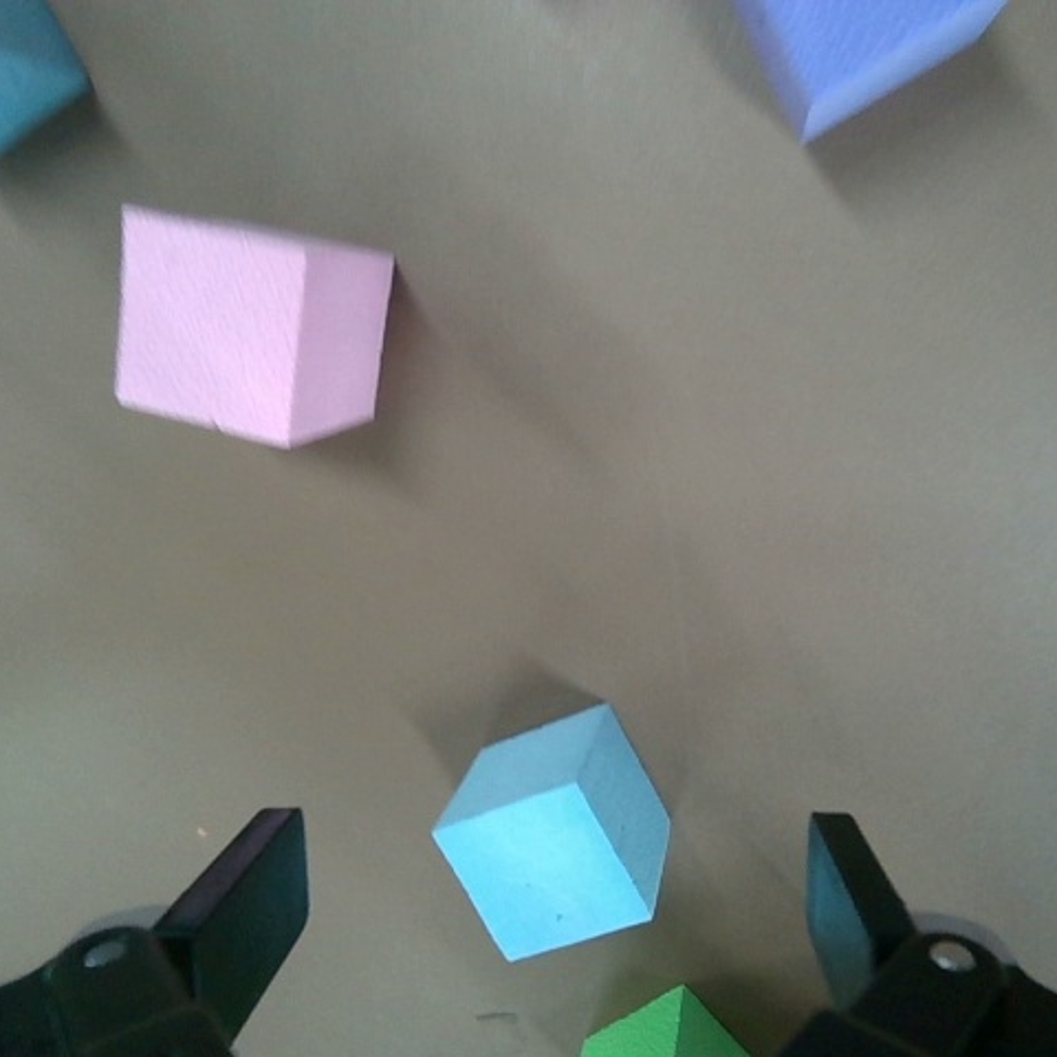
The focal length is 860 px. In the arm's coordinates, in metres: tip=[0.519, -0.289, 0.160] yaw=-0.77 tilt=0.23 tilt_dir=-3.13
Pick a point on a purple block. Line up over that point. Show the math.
Purple block: at (247, 324)
Where the gripper would land: (654, 592)
Error right in the picture: about -0.117 m
Error up in the picture: about 0.102 m
Picture right, in the arm's axes = (cos(yaw), sin(yaw)) = (cos(-0.77), sin(-0.77)) = (0.718, -0.696)
Picture up, in the arm's axes = (-sin(yaw), cos(yaw)) = (0.696, 0.718)
Move = error right * picture right + error up * picture up = -0.117 * (0.718, -0.696) + 0.102 * (0.696, 0.718) = (-0.013, 0.155) m
Goal = tip + move = (0.519, -0.289) + (-0.013, 0.155) = (0.506, -0.134) m
Distance to move = sqrt((-0.013)^2 + 0.155^2) = 0.156 m
Lined up before moving (within 0.02 m)? 0.156 >= 0.02, so no
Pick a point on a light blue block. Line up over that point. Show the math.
Light blue block: at (835, 56)
Where the gripper would land: (654, 592)
Error right in the picture: about 0.056 m
Error up in the picture: about 0.165 m
Picture right, in the arm's axes = (cos(yaw), sin(yaw)) = (cos(-0.77), sin(-0.77)) = (0.718, -0.696)
Picture up, in the arm's axes = (-sin(yaw), cos(yaw)) = (0.696, 0.718)
Move = error right * picture right + error up * picture up = 0.056 * (0.718, -0.696) + 0.165 * (0.696, 0.718) = (0.155, 0.079) m
Goal = tip + move = (0.519, -0.289) + (0.155, 0.079) = (0.674, -0.210) m
Distance to move = sqrt(0.155^2 + 0.079^2) = 0.174 m
Lined up before moving (within 0.02 m)? 0.174 >= 0.02, so no
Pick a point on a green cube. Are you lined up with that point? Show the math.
Green cube: at (674, 1025)
Where the gripper would land: (654, 592)
Error right in the picture: about 0.010 m
Error up in the picture: about -0.184 m
Picture right, in the arm's axes = (cos(yaw), sin(yaw)) = (cos(-0.77), sin(-0.77)) = (0.718, -0.696)
Picture up, in the arm's axes = (-sin(yaw), cos(yaw)) = (0.696, 0.718)
Move = error right * picture right + error up * picture up = 0.010 * (0.718, -0.696) + (-0.184) * (0.696, 0.718) = (-0.121, -0.139) m
Goal = tip + move = (0.519, -0.289) + (-0.121, -0.139) = (0.398, -0.428) m
Distance to move = sqrt((-0.121)^2 + (-0.139)^2) = 0.184 m
Lined up (within 0.02 m)? 0.184 >= 0.02, so no
